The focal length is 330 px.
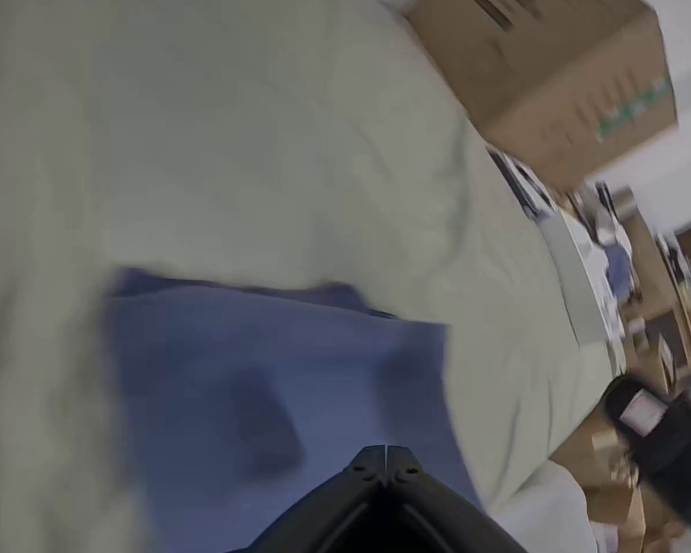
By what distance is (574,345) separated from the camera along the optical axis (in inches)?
19.65

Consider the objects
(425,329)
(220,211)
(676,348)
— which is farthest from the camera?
(676,348)

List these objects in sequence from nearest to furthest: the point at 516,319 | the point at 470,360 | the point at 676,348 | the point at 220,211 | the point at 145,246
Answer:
1. the point at 145,246
2. the point at 220,211
3. the point at 470,360
4. the point at 516,319
5. the point at 676,348

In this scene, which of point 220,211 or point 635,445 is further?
point 220,211

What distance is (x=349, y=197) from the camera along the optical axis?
1.019ft

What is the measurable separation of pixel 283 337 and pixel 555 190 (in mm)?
1048

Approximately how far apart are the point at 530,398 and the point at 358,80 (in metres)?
0.495

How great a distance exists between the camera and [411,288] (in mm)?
305

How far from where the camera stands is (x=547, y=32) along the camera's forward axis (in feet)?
1.641

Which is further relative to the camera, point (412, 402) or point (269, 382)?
point (412, 402)

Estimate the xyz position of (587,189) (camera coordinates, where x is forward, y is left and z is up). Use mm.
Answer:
(1026, -915, 362)

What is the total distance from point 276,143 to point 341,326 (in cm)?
17.7

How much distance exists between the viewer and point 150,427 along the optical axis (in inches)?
5.68

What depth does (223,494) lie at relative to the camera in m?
0.148

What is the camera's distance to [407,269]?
0.312 m

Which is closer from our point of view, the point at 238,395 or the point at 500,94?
the point at 238,395

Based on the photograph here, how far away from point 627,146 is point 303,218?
103.2 cm

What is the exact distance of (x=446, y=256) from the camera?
360mm

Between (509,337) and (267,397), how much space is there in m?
0.314

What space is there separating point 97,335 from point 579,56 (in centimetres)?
80.8

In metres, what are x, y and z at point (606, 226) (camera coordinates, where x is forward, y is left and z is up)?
(0.832, -0.823, 0.181)

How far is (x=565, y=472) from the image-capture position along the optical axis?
1.052ft

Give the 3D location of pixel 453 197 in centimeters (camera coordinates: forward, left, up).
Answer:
(43.0, -14.5, 11.1)
